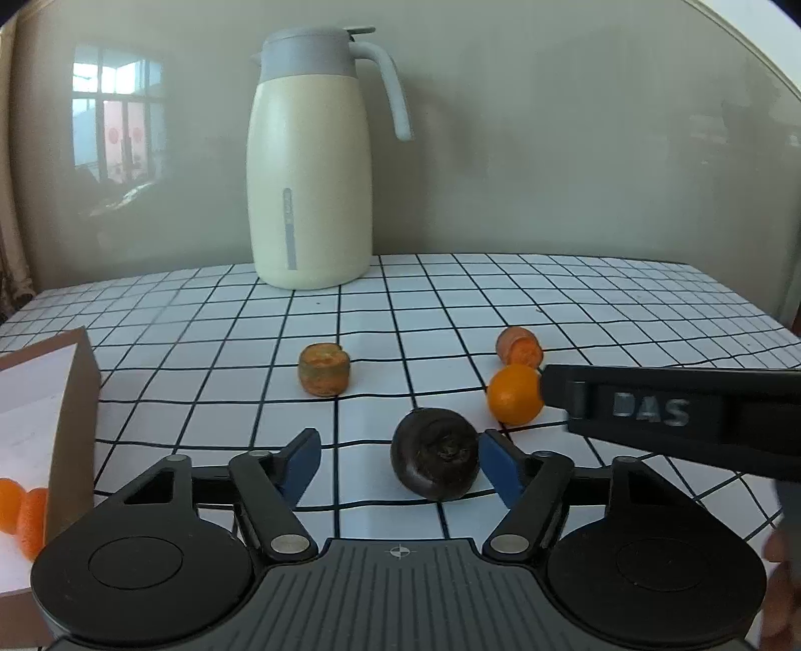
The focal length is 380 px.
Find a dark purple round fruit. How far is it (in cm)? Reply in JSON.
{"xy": [434, 461], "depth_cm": 14.8}
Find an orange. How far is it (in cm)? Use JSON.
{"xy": [516, 394], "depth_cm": 19.2}
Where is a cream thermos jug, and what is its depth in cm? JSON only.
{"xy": [311, 166], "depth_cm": 30.6}
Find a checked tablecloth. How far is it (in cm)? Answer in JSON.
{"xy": [626, 311], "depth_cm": 34.3}
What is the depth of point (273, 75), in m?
0.269
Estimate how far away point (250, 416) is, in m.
0.207
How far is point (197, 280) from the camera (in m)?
0.397
